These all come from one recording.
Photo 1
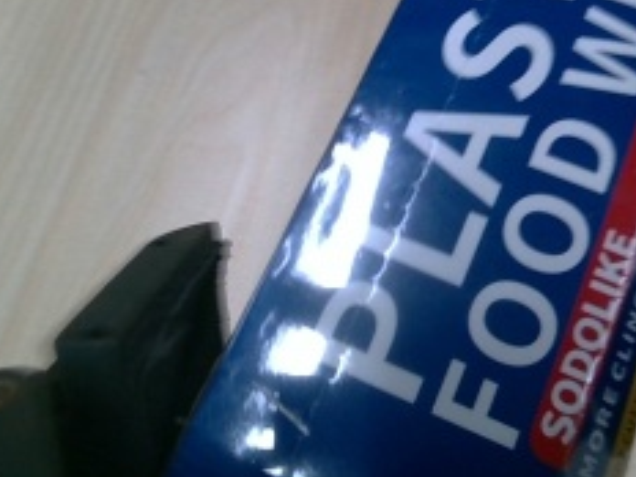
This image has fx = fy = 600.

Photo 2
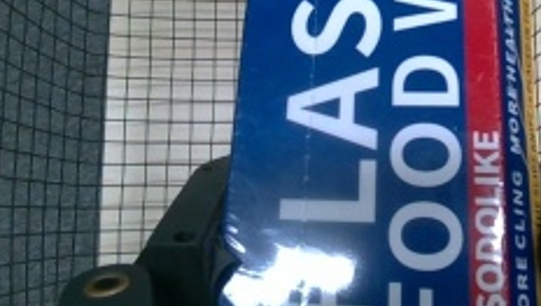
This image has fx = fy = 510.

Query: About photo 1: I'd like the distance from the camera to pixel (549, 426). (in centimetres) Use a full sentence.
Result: From where the picture was taken, pixel (549, 426) is about 6.7 centimetres away.
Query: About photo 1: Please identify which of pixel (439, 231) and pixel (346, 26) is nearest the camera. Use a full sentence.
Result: Of pixel (439, 231) and pixel (346, 26), the lower depth value goes to pixel (439, 231).
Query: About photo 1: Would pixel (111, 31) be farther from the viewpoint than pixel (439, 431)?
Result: yep
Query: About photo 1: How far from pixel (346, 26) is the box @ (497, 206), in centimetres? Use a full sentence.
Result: The straight-line distance between the box @ (497, 206) and pixel (346, 26) is 18.2 centimetres.
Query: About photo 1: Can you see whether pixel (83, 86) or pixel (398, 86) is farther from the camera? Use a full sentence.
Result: Between pixel (83, 86) and pixel (398, 86), the more distant from the lens is pixel (83, 86).
